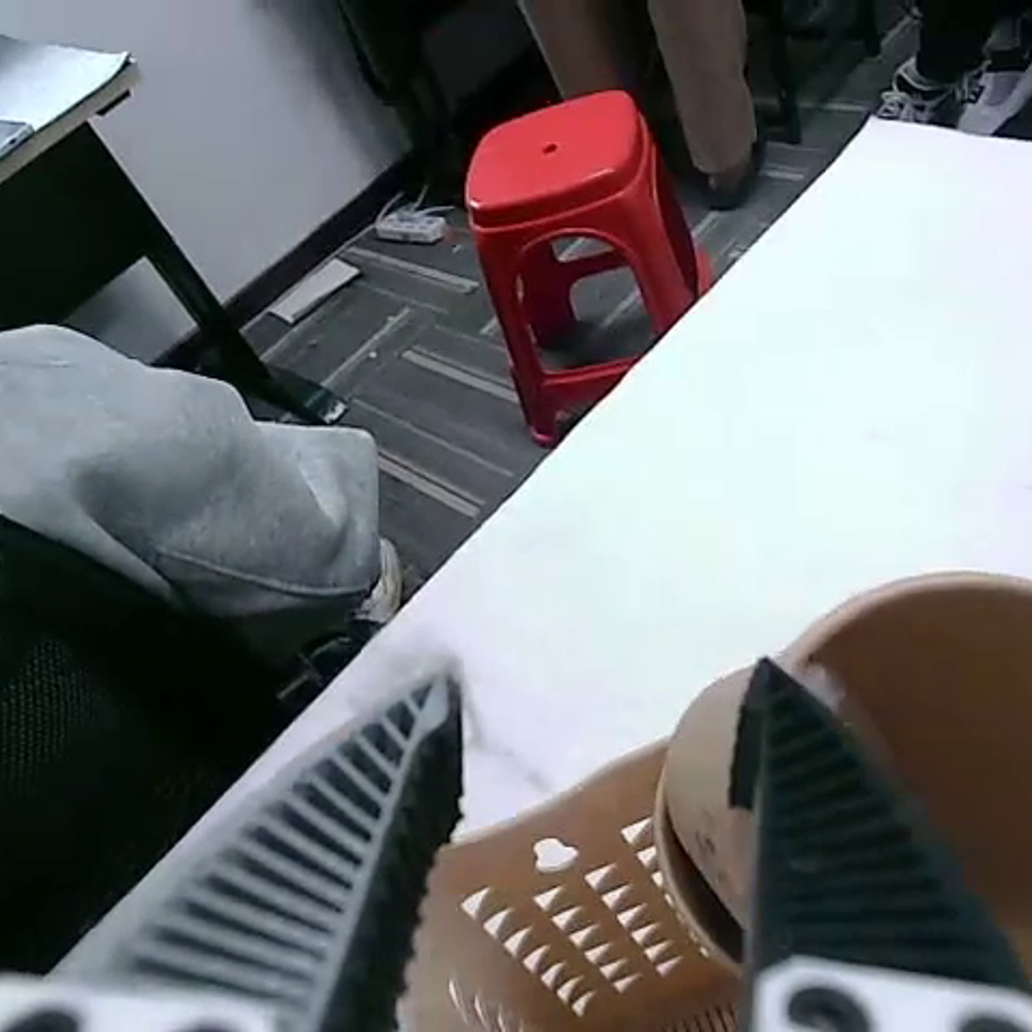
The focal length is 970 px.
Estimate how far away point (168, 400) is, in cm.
50.5
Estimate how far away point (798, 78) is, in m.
1.975
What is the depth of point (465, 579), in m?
0.520
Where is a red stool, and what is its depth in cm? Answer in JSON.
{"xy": [570, 196], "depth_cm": 127.0}
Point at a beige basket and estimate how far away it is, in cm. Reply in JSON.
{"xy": [540, 947], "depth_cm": 29.0}
